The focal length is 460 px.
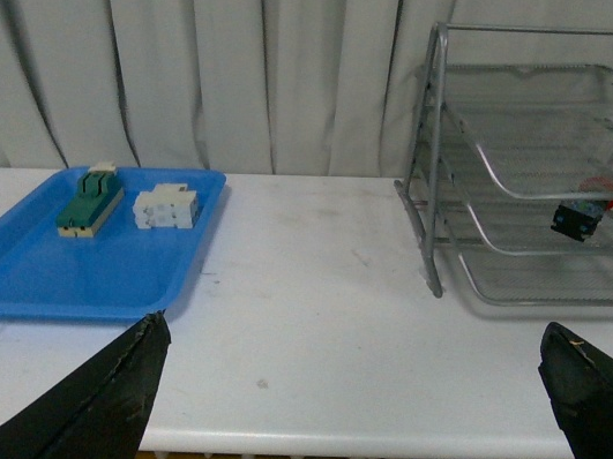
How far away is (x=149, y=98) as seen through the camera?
0.69 m

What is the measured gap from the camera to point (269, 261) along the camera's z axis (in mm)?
572

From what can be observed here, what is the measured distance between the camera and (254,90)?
67.6 cm

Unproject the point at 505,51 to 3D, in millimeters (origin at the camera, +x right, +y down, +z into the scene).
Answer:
(280, -251, 642)

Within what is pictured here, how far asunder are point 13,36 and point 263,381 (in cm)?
60.2

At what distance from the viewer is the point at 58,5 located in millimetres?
610

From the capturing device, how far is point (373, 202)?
71.6cm

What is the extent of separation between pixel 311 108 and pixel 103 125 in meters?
0.33

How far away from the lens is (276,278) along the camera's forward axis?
0.54 m

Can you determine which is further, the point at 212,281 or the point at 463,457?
the point at 212,281

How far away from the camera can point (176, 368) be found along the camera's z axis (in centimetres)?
42.1

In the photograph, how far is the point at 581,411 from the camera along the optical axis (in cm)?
8.7

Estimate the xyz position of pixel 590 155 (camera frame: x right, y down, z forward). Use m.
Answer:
(0.398, -0.104, 0.639)

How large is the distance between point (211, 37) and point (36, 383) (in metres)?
0.47

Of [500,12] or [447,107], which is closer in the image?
[447,107]

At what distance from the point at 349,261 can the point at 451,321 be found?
0.479 ft

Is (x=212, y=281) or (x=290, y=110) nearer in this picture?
(x=212, y=281)
